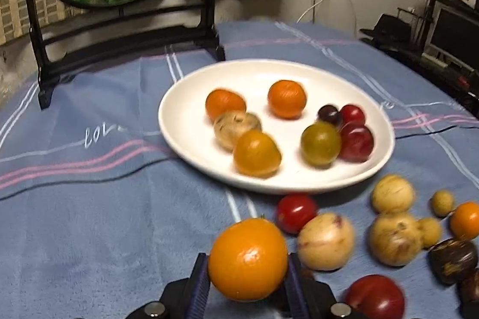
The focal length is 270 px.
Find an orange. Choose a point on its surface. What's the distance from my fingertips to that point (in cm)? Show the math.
Where the fingertips would meet: at (245, 261), depth ≈ 13.1 cm
Orange: at (247, 260), depth ≈ 10.3 cm
Ahead = object depth − fingertip depth = 10.3 − 13.1 = -2.8 cm
Right of the fingertips ≈ 0.1 cm
Down from the fingertips ≈ -0.8 cm
Distance = √(ahead² + right² + down²) = √((-2.8)² + 0.1² + (-0.8)²) = 2.9 cm
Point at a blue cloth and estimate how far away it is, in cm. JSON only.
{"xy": [78, 240], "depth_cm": 18.0}
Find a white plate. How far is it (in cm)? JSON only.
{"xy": [185, 124], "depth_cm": 27.2}
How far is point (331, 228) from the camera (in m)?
0.165
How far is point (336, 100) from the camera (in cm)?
33.1
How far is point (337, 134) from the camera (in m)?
0.233
